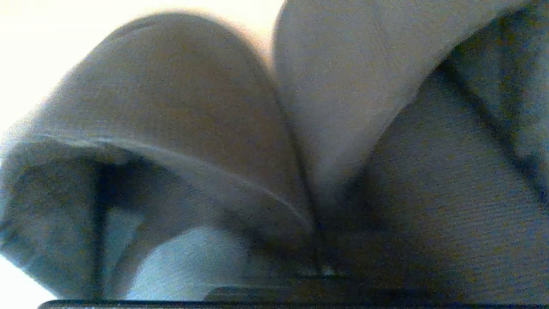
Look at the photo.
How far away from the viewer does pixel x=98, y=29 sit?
17.7 centimetres

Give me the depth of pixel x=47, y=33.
17.8 centimetres

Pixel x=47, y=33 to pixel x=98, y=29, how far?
3.4 centimetres

